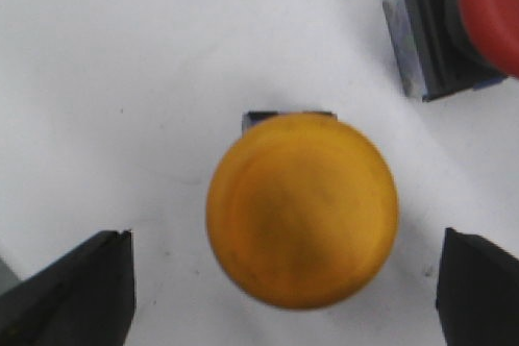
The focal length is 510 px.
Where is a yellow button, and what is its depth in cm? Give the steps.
Pixel: (302, 202)
Endpoints: (302, 114), (302, 307)
Apparent size = 307 - 114 = 193 px
True size ≈ 3.8 cm
Depth = focal length · true size / apparent size = 510 · 3.8 / 193 = 10.0 cm
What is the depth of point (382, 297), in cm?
17.8
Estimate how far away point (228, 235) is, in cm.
10.0
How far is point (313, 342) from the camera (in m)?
0.178
